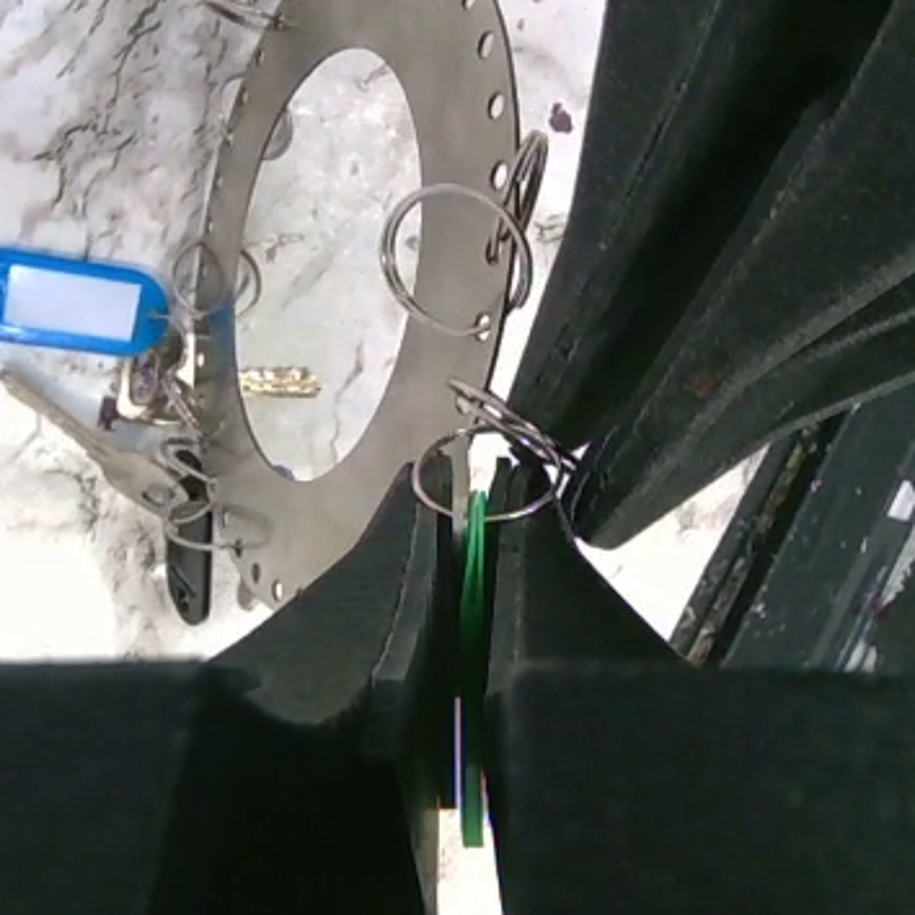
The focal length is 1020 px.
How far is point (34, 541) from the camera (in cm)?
25.2
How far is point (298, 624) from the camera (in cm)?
8.5
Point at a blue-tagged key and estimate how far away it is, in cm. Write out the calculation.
Pixel: (11, 295)
Endpoints: (54, 346), (68, 260)
Span in the image = sqrt((68 - 54)^2 + (346 - 260)^2) = 87 px
Actual span ≈ 2.1 cm
Distance from the camera = focal length * actual span / span in the image = 1020 * 2.1 / 87 = 24.6 cm
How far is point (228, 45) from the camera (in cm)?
25.7
